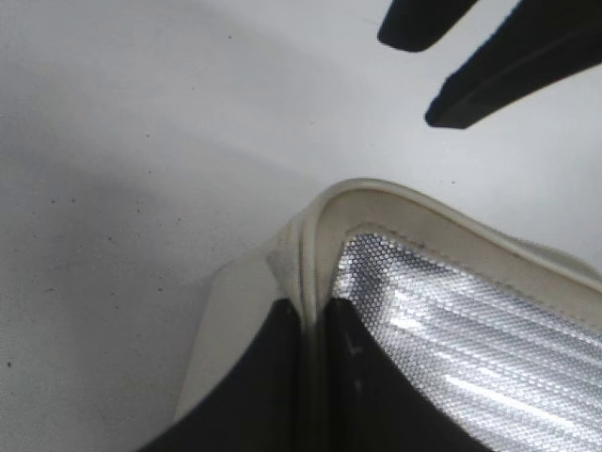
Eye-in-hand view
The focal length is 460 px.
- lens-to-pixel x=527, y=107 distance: 32.0 cm.
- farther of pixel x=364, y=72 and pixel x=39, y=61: Pixel x=364, y=72.
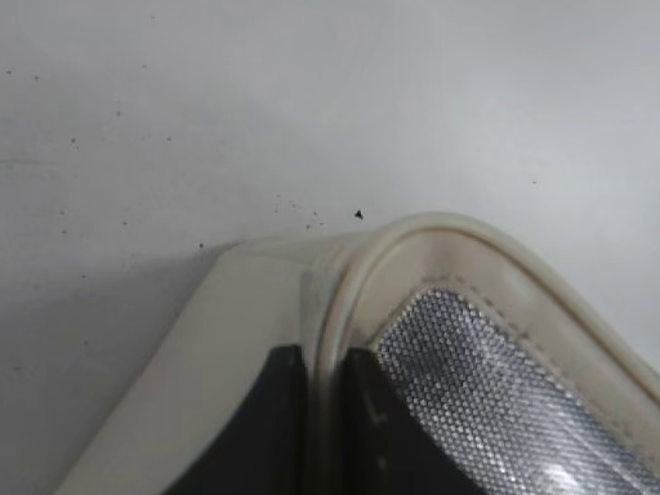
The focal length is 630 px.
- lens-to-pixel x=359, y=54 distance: 27.5 cm.
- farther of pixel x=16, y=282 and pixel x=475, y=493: Pixel x=16, y=282.
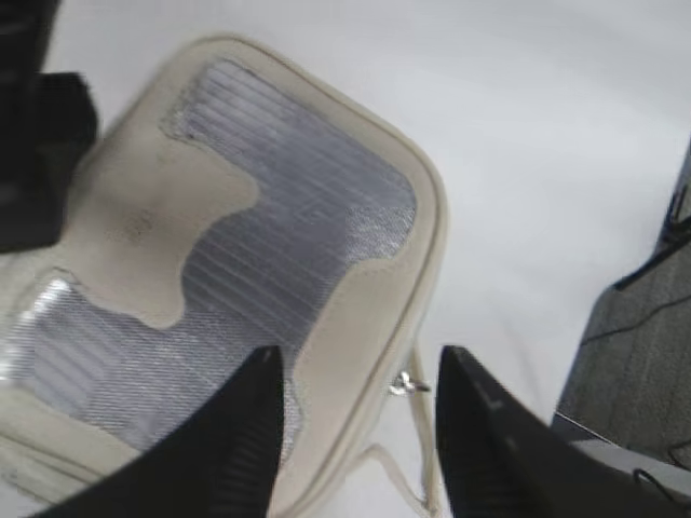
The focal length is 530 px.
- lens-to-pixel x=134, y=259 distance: 20.7 cm.
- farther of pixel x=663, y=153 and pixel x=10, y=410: Pixel x=663, y=153.
